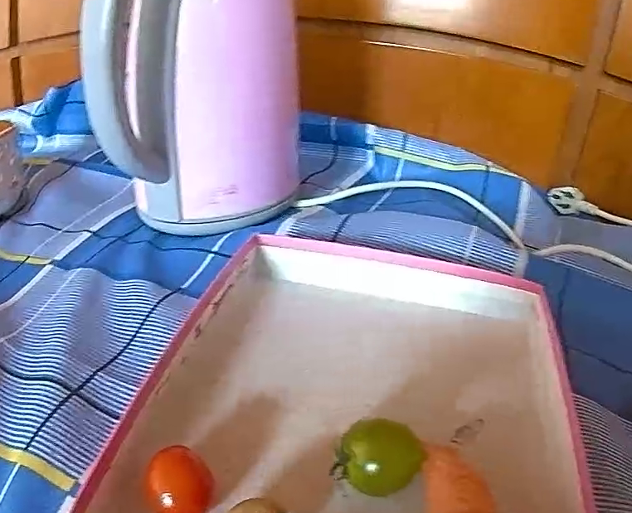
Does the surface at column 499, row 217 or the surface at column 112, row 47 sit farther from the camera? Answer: The more distant is the surface at column 499, row 217.
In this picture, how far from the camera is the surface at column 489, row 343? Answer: Roughly 282 mm from the viewpoint.
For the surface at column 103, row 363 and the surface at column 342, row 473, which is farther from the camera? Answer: I think the surface at column 103, row 363.
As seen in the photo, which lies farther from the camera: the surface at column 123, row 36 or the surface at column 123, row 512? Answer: The more distant is the surface at column 123, row 36.
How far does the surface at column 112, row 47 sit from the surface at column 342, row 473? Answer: I get 270 mm.
